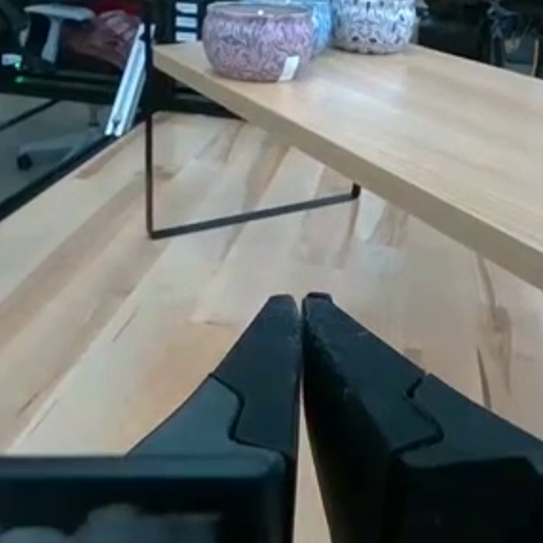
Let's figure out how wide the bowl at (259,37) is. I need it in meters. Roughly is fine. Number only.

0.04

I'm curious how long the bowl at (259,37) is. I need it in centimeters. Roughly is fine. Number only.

6

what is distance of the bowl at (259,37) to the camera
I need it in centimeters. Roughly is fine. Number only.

32

